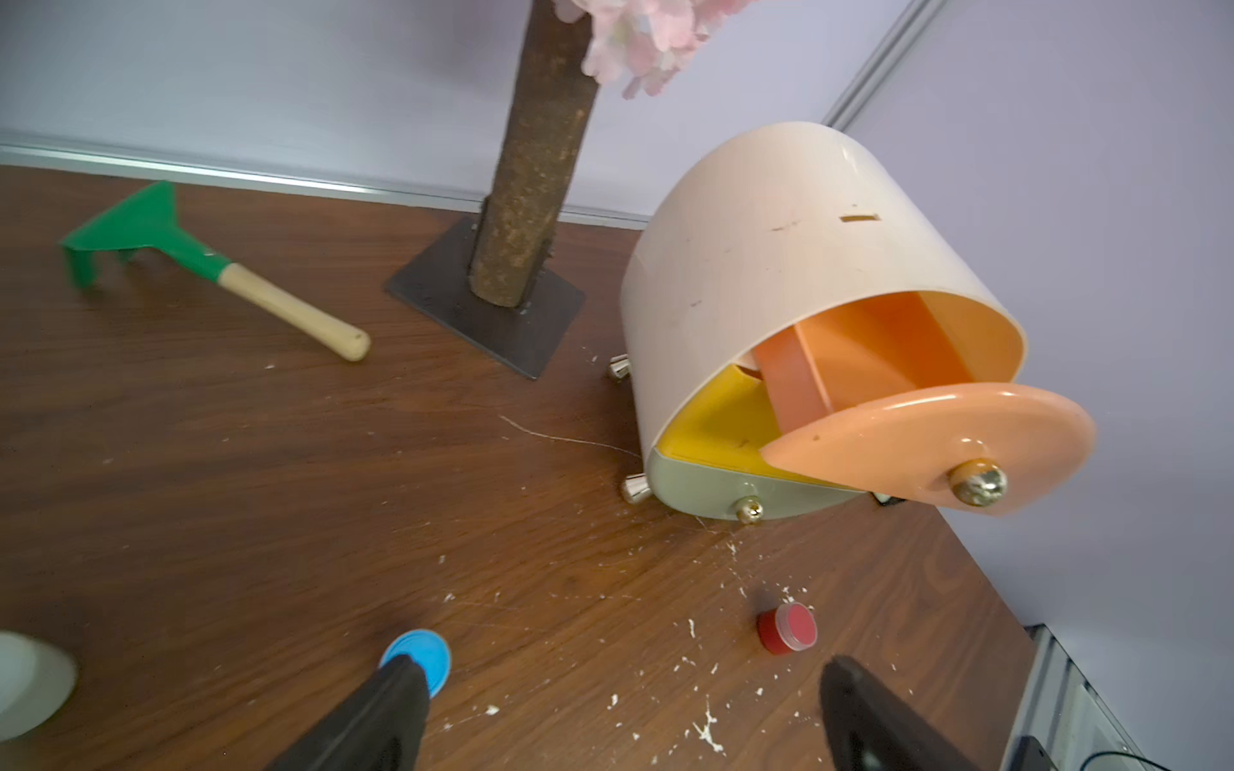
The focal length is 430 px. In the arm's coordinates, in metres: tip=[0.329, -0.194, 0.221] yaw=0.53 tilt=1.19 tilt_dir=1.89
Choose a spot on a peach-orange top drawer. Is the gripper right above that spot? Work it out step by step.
Peach-orange top drawer: at (934, 434)
Going straight down, the gripper lands at: (451, 737)
Error right in the image ≈ 0.144 m
Error up in the image ≈ 0.091 m
Image right, in the arm's axes = (cos(yaw), sin(yaw)) = (cos(0.53), sin(0.53)) = (0.863, 0.506)
Image up, in the arm's axes = (-sin(yaw), cos(yaw)) = (-0.506, 0.863)
Move = error right × image right + error up × image up = 0.144 × (0.863, 0.506) + 0.091 × (-0.506, 0.863) = (0.078, 0.151) m
New position = tip + move = (0.329, -0.194) + (0.078, 0.151) = (0.407, -0.043) m
Distance to move = √(0.078² + 0.151²) = 0.170 m
Lined up (within 0.02 m)? 0.170 ≥ 0.02, so no
